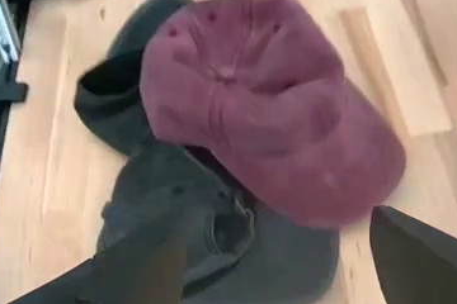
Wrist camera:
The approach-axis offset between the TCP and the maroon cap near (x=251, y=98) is 0.24 m.
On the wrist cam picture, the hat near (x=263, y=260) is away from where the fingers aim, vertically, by 0.15 m down.
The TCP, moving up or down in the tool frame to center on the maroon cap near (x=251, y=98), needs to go 0.02 m down.
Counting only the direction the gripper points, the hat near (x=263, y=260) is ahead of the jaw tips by 0.19 m.
